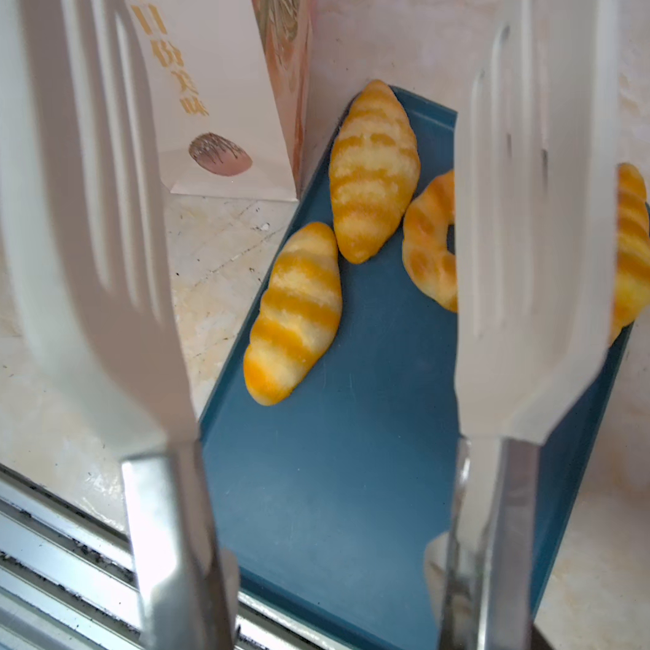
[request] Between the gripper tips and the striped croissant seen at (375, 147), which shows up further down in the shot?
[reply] the gripper tips
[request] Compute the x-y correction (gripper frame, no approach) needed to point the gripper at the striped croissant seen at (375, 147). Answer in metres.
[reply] right: 0.025 m / up: 0.081 m
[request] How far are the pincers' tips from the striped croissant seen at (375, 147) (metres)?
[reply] about 0.274 m
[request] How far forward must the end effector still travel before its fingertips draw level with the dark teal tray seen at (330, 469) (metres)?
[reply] about 0.178 m
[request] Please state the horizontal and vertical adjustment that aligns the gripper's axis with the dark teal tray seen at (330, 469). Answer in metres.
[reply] left: 0.007 m / down: 0.118 m
